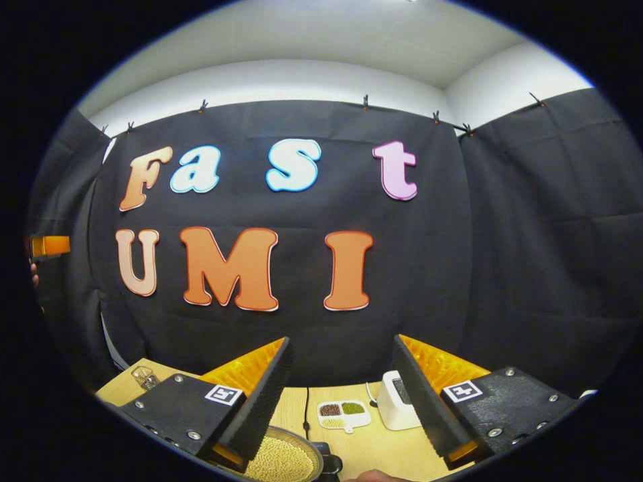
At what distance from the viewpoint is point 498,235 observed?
61.7 cm

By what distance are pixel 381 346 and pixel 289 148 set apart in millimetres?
872

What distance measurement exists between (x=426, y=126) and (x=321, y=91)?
0.854 m

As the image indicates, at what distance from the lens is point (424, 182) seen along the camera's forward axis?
2.405 feet

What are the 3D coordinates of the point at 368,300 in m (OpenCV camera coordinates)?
(0.154, 0.227, 0.683)

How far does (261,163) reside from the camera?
0.677m

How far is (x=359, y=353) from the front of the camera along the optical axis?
669 mm

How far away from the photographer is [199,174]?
0.657 meters

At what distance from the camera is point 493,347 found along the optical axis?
0.514 meters

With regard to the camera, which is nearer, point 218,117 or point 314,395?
point 314,395

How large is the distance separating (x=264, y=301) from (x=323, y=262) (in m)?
0.243

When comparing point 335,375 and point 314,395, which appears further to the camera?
point 335,375

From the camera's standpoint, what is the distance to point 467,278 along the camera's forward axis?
71.7 centimetres

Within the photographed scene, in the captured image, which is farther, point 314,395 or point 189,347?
point 189,347

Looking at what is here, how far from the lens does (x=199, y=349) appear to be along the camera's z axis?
62.1 centimetres

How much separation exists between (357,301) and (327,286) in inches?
4.64

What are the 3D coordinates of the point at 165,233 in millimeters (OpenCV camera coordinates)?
(-574, -32, 630)
